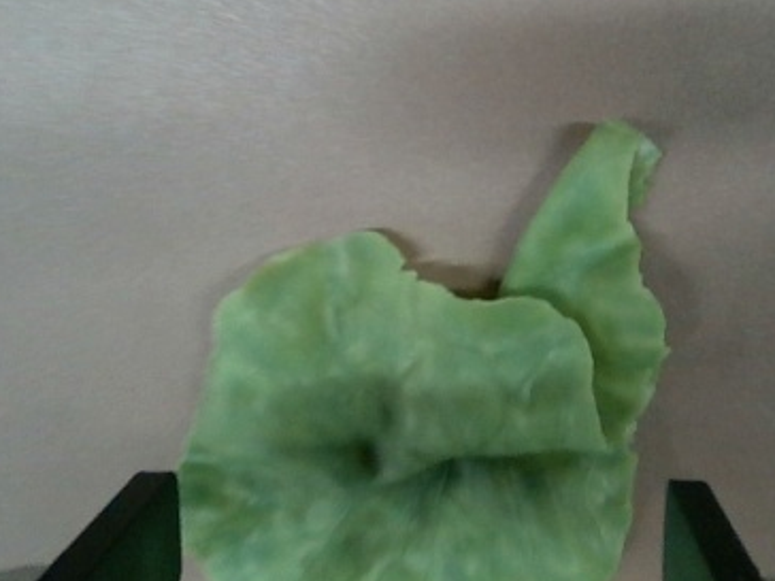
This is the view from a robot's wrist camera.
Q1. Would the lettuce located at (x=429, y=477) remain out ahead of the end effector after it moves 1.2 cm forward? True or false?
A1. True.

